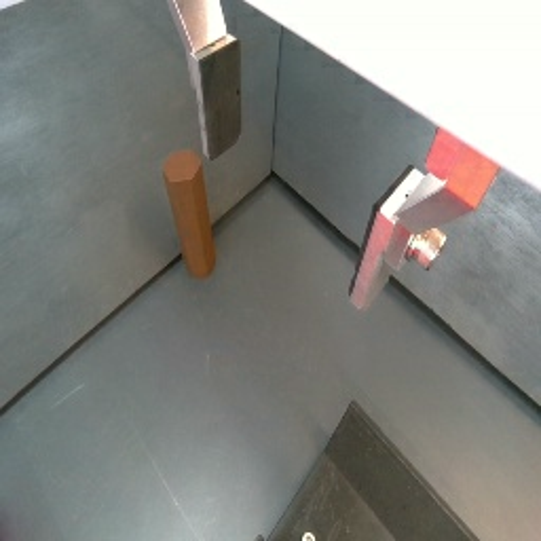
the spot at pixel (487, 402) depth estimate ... 28.7 cm
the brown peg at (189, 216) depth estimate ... 29.1 cm
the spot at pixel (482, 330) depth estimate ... 29.3 cm
